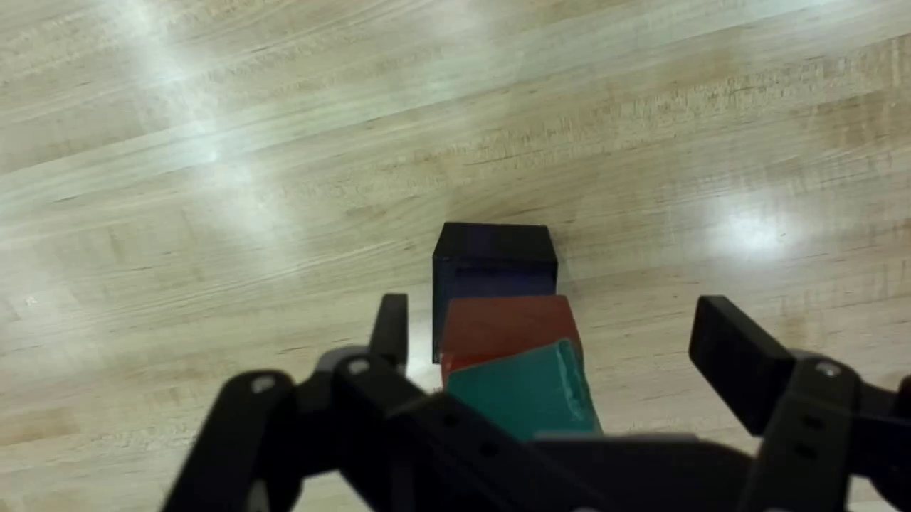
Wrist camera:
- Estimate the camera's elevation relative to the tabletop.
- 0.330 m
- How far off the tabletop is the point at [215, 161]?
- 0.000 m
